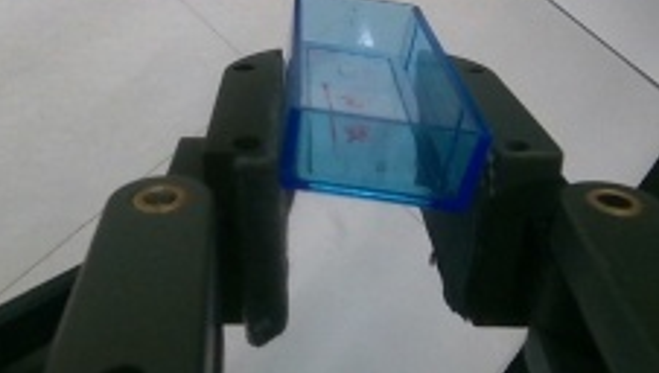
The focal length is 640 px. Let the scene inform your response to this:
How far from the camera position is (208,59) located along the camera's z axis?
0.636 feet

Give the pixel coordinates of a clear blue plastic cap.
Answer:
(377,100)

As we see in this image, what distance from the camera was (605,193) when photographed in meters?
0.079

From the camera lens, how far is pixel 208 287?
0.062 meters

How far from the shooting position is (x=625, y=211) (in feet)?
0.245

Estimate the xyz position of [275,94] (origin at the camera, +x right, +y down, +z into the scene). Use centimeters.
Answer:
(-0.8, -1.4, 9.6)

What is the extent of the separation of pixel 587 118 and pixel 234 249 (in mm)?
168

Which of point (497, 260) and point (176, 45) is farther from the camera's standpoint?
point (176, 45)

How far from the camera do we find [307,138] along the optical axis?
8.4cm

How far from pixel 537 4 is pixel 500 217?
173mm

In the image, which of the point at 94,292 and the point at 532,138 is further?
the point at 532,138

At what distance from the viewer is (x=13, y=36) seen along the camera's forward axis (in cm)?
18.3

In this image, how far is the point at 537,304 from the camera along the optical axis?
84 mm

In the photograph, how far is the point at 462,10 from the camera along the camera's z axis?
8.78 inches

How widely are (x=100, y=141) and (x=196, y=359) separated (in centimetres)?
13.7

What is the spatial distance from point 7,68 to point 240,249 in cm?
13.1

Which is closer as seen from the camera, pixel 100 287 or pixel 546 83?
pixel 100 287

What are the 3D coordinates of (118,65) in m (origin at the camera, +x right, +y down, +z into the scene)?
(-0.063, -0.036, 0.186)
